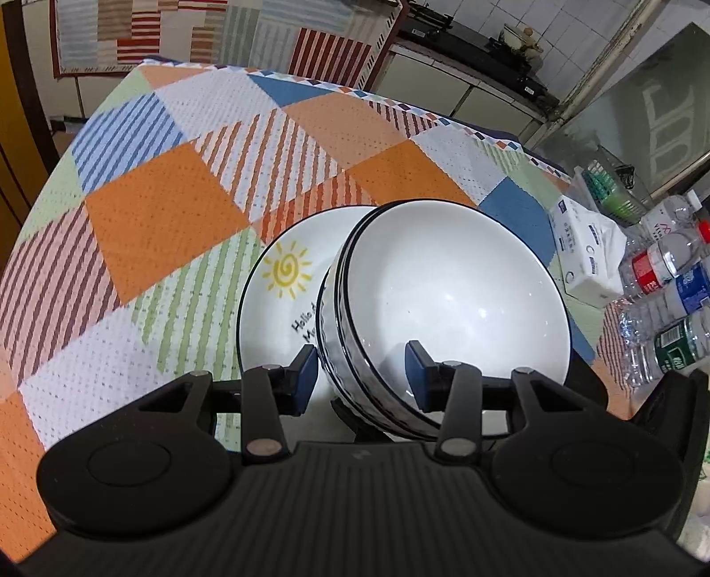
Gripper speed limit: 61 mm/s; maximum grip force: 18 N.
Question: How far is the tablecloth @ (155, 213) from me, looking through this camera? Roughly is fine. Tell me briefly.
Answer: Its depth is about 0.25 m.

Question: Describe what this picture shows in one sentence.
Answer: A black gripper is at a stack of white, dark-rimmed bowls over a white plate with a sun drawing, on a table with a colourful patchwork cloth, with plastic bottles and a tissue pack to the right.

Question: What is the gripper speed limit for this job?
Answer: 61 mm/s

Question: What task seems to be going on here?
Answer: Moving stacked bowls on a plate

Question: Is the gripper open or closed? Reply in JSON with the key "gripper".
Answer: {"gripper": "open"}

